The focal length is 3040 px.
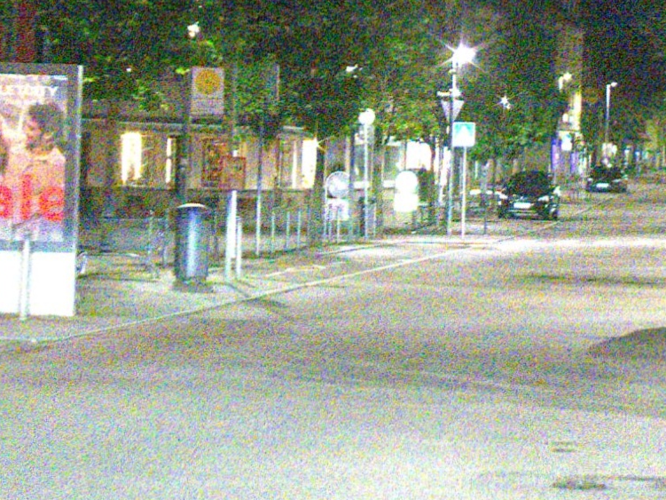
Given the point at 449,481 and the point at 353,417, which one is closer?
the point at 449,481

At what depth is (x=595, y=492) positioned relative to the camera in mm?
15489

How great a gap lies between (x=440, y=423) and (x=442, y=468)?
2.93 meters

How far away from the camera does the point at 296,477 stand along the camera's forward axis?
1575 cm

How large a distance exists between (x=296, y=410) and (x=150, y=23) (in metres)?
24.4

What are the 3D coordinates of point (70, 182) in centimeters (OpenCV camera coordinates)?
(-273, -69, 3153)

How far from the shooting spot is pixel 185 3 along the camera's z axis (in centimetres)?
4250

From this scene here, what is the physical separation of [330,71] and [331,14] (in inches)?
92.8

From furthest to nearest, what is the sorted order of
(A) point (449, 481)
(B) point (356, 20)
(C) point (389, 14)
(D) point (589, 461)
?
(B) point (356, 20)
(C) point (389, 14)
(D) point (589, 461)
(A) point (449, 481)

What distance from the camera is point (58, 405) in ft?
66.8

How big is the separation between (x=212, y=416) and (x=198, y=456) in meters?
2.76

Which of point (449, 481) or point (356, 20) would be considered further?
point (356, 20)

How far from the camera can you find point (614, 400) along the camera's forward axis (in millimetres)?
21579

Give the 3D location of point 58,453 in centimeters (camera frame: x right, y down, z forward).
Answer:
(-151, 111, 1670)

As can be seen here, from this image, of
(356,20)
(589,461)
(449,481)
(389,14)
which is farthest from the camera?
(356,20)

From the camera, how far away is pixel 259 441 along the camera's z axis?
17749 mm

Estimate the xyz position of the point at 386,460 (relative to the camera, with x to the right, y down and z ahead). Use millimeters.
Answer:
(293, 1143, 16626)

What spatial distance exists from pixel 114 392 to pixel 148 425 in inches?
106

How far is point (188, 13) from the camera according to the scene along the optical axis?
43.6 meters

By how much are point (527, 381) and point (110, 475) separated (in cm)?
867

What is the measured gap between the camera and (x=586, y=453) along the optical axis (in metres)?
17.6

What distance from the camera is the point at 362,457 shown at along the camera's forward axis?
17012mm

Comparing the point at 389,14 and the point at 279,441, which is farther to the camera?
the point at 389,14
